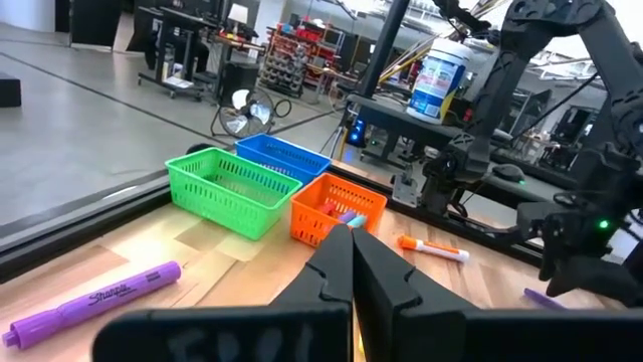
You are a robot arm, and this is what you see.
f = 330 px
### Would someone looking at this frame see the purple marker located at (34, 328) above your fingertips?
No.

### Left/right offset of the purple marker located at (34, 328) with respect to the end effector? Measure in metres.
Estimate: 0.203 m left.

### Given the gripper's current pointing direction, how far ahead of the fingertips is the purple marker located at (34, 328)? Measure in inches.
Around 2.8 in forward.

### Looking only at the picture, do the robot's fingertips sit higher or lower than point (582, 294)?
In the picture, the robot's fingertips appear higher than point (582, 294).

